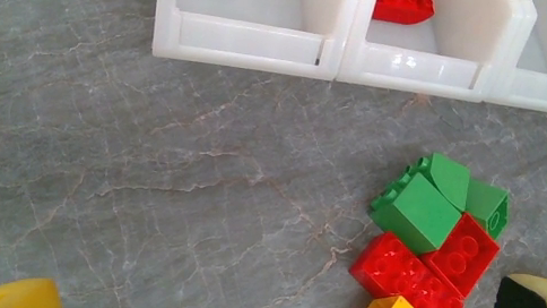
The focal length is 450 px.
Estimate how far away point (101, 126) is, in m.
0.269
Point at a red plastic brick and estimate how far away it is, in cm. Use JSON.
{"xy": [469, 249], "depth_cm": 28.3}
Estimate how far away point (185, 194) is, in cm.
26.8
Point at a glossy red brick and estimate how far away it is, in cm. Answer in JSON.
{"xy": [404, 2], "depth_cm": 35.8}
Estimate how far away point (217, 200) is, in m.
0.272
